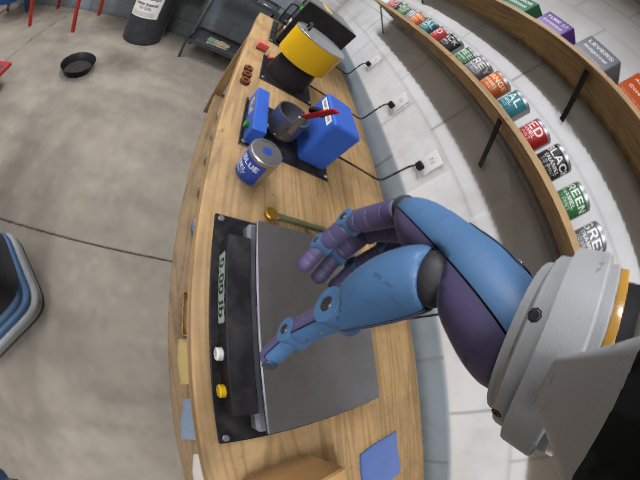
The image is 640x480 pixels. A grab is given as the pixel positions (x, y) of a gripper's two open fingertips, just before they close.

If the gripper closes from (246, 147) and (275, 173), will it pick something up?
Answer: Yes

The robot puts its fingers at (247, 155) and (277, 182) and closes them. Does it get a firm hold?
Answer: No

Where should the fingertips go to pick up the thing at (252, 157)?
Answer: [[244, 147], [275, 173]]

